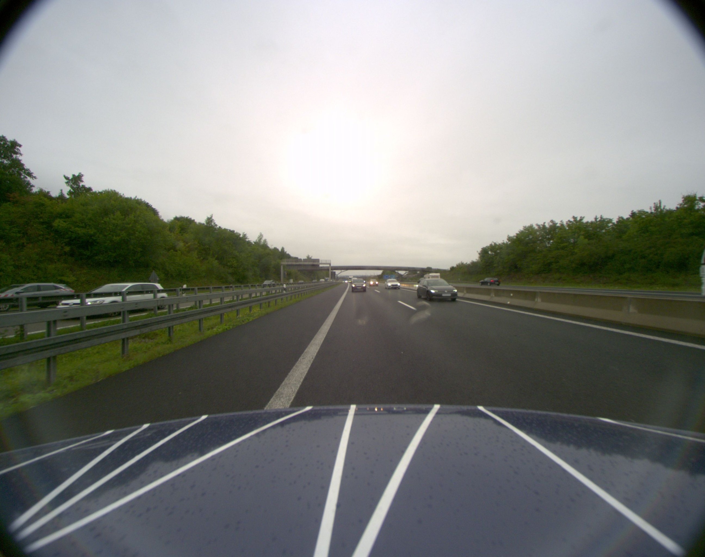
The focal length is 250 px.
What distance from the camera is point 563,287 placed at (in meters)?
31.2

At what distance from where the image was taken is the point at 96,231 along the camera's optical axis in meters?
27.0

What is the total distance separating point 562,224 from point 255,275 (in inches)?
2664

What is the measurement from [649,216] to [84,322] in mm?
48209

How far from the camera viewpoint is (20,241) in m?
24.7

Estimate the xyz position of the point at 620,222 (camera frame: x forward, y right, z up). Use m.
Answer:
(33.63, 36.28, 8.03)

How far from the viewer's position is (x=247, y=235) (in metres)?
65.7

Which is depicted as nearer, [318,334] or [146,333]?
[146,333]

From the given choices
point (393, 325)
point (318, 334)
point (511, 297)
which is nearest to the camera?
point (318, 334)

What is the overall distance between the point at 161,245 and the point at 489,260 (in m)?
63.7

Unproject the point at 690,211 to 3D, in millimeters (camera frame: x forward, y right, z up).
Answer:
(26266, 35677, 7428)

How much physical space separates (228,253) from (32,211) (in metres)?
28.5

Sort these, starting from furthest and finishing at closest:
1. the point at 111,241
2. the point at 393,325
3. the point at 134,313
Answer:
the point at 111,241
the point at 393,325
the point at 134,313

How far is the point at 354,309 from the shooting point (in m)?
13.8

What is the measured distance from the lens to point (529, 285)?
38.1m

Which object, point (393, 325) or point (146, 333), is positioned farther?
point (393, 325)

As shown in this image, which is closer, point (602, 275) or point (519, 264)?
point (602, 275)

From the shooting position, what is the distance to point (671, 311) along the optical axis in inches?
243

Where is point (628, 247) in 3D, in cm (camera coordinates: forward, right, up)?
(2938, 3255, 401)

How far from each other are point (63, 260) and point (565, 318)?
134 feet

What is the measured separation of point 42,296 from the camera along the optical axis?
15732 mm

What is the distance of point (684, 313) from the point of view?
5929 mm

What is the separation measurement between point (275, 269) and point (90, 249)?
1908 inches
